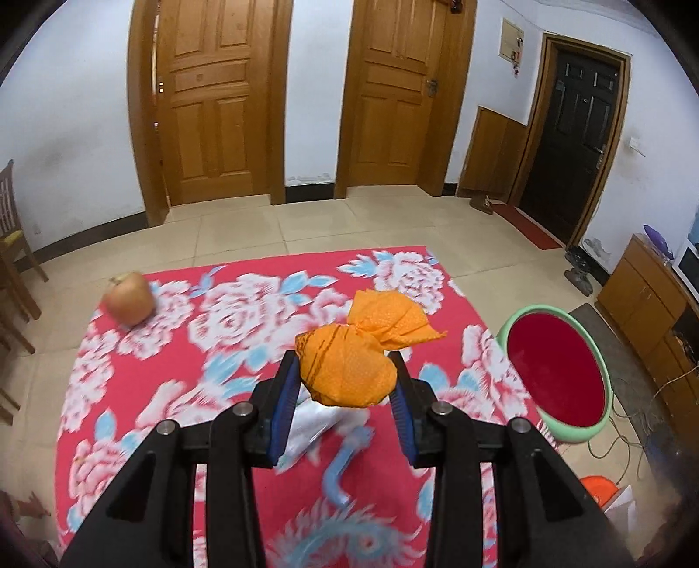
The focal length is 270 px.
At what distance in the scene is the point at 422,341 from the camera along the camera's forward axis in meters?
0.117

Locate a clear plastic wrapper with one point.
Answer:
(310, 420)

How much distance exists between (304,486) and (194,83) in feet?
6.619

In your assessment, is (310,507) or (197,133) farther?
(197,133)

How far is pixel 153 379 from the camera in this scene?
0.221 m

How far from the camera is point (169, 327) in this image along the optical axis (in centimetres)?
27.5

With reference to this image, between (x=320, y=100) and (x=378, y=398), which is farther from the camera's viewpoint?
(x=320, y=100)

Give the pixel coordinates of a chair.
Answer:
(9, 245)

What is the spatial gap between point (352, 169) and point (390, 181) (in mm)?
392

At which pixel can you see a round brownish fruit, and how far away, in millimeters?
(130,298), 240 millimeters

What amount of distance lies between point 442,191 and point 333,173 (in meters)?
1.022

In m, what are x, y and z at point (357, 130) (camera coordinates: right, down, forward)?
(0.087, -1.189, 1.765)

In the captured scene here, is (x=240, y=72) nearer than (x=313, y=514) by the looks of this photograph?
No

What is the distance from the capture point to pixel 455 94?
1.540m

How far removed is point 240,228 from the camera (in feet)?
4.894

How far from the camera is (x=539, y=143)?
187.5 cm

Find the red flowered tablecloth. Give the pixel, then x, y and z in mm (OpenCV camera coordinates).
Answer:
(227, 323), at (-138, 41, 291)

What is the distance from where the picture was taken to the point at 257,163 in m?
1.671

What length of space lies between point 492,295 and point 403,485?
1.277 m

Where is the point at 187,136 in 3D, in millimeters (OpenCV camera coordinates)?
(-1085, -1041, 1380)

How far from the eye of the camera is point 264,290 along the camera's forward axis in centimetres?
33.8
